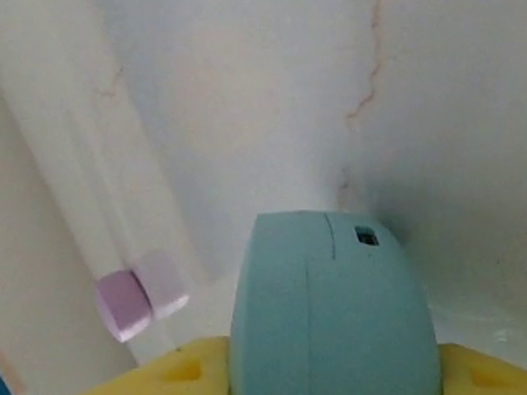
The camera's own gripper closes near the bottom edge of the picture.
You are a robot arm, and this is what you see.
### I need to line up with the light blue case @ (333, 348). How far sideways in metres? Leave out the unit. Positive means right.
-0.001

